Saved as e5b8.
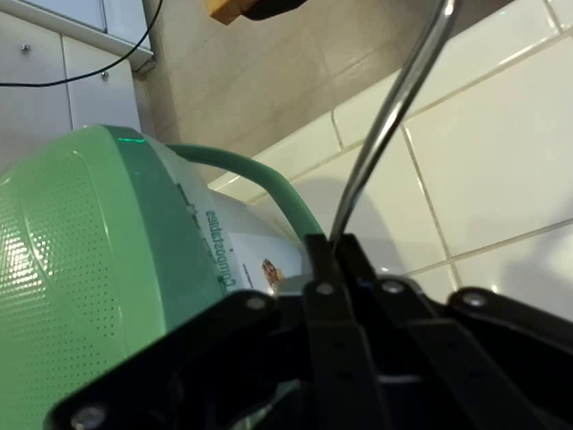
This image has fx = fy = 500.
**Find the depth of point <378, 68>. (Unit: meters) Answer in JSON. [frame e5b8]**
{"result_m": 1.47}

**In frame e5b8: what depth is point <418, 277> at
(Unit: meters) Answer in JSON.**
{"result_m": 0.35}

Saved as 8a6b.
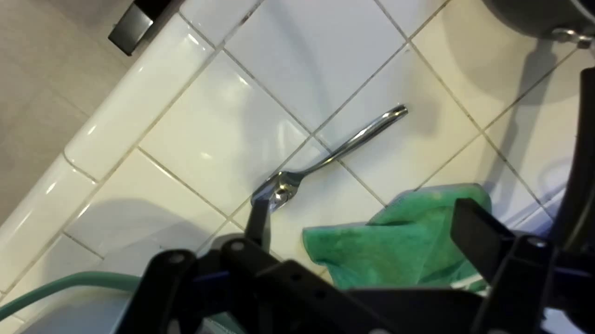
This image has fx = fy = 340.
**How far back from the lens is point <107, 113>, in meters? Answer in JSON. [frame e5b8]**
{"result_m": 1.88}

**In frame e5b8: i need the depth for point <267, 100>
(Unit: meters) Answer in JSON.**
{"result_m": 1.73}

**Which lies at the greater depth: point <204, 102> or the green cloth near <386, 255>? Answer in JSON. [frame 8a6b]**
{"result": "green cloth near <386, 255>"}

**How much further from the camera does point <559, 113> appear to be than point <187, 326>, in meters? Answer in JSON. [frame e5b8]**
{"result_m": 0.20}

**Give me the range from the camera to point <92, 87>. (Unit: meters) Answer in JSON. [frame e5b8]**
{"result_m": 1.86}

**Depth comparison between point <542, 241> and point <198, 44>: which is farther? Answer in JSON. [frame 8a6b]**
{"result": "point <198, 44>"}

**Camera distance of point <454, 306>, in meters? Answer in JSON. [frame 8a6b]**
{"result_m": 0.09}

